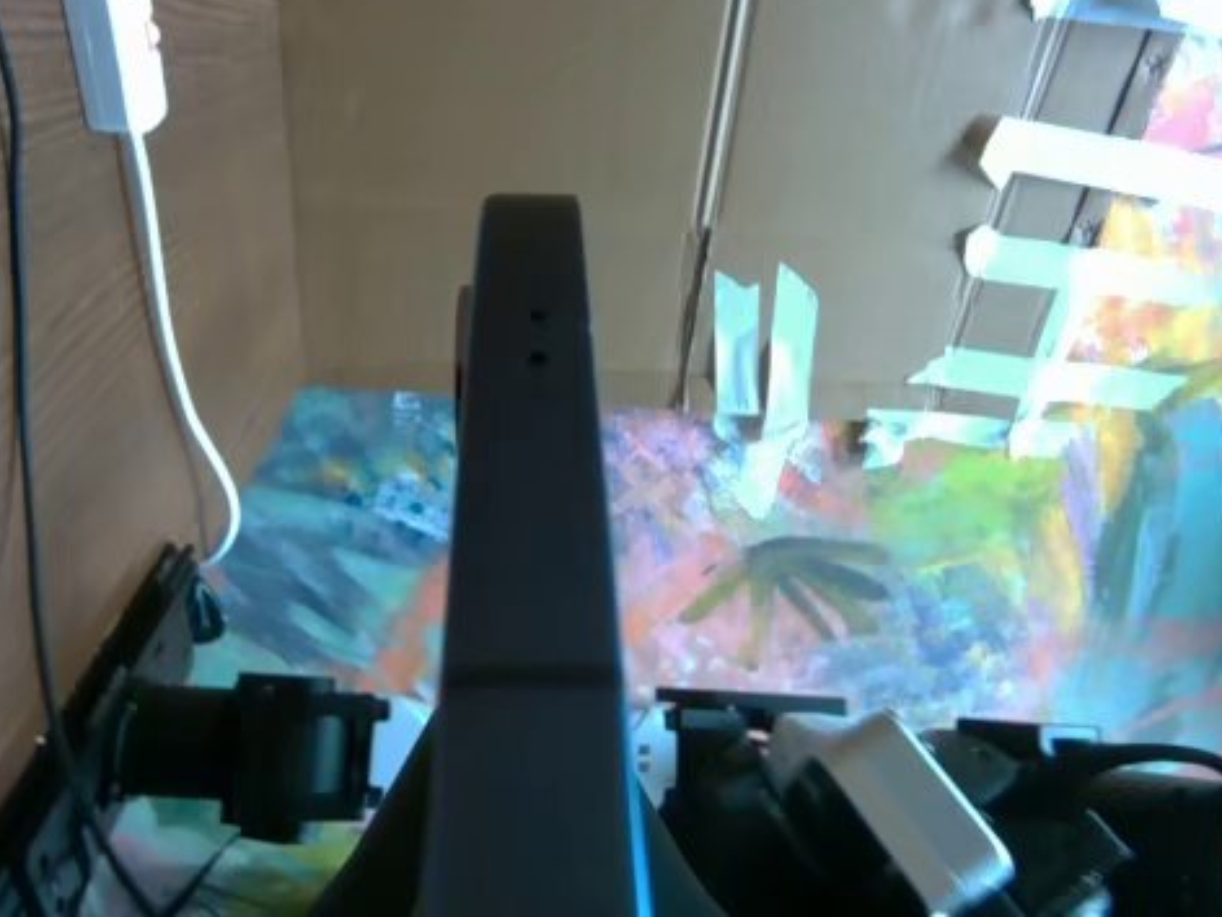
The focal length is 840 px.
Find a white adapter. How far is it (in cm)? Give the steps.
Position in the image: (125, 79)
Endpoints: (75, 65), (158, 48)
Apparent size = √((158 − 75)² + (65 − 48)²) = 85 px
Physical size ≈ 4.7 cm
Distance from the camera = focal length × physical size ÷ apparent size = 840 × 4.7 ÷ 85 = 46.4 cm
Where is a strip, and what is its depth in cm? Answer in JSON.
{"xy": [1148, 169], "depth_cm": 87.2}
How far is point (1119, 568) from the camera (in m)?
1.144
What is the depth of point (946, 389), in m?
1.001
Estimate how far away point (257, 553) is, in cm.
112.3
